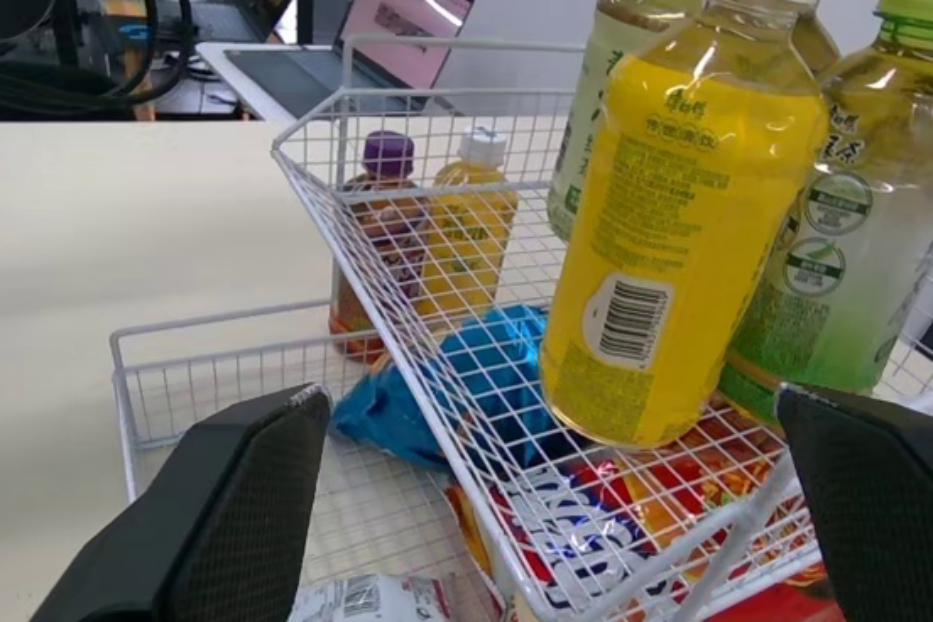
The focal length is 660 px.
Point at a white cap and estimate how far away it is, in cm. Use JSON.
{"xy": [482, 146], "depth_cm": 39.6}
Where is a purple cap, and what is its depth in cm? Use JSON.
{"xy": [389, 149], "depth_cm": 34.2}
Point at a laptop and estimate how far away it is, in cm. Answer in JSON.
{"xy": [399, 0], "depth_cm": 117.6}
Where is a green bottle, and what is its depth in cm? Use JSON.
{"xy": [915, 137], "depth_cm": 17.7}
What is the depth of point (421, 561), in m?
0.326
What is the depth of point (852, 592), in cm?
8.0
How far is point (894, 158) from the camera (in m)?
0.181
